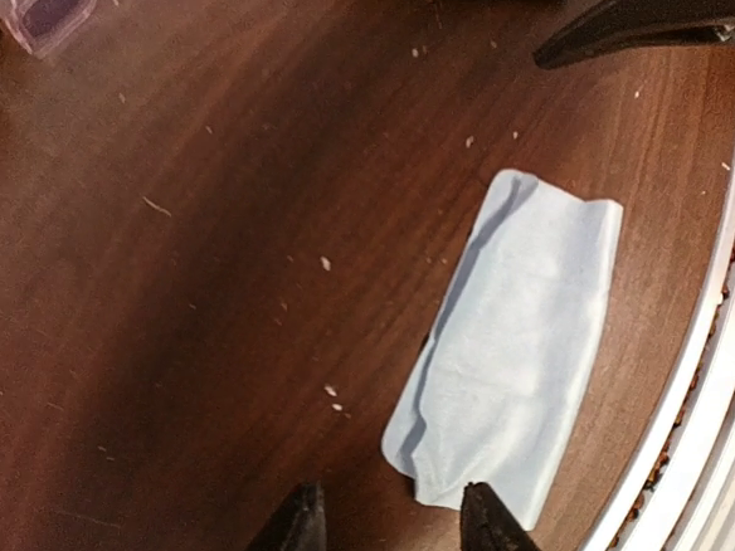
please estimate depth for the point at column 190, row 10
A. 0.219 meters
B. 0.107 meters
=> A
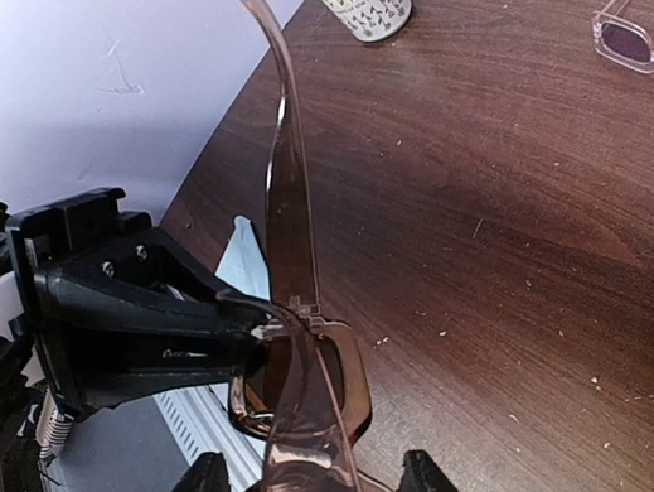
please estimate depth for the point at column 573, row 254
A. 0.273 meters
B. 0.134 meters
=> A
